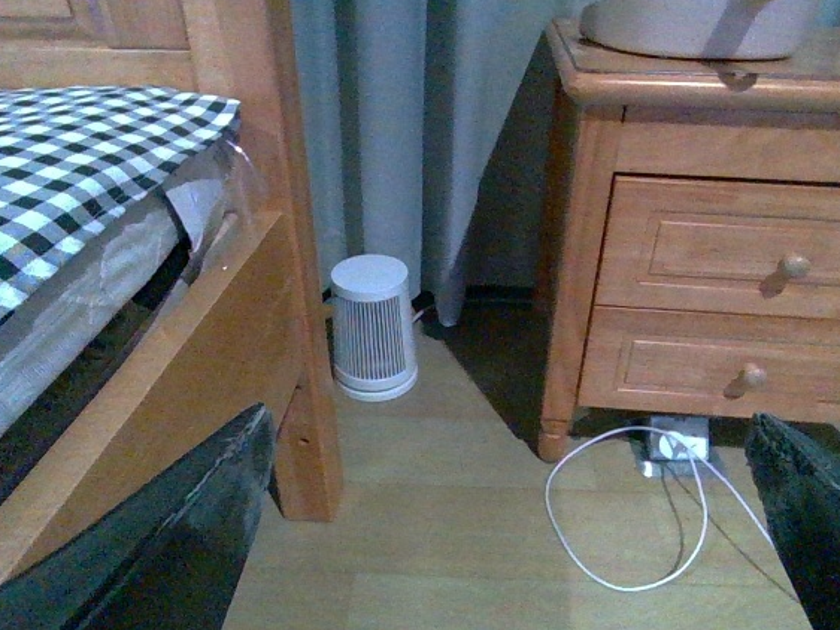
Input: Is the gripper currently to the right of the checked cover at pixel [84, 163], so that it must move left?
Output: yep
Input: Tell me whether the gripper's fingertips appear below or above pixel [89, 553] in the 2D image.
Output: above
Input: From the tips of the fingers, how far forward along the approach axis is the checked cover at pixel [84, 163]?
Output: 0.223 metres
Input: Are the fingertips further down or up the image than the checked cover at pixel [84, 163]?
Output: down
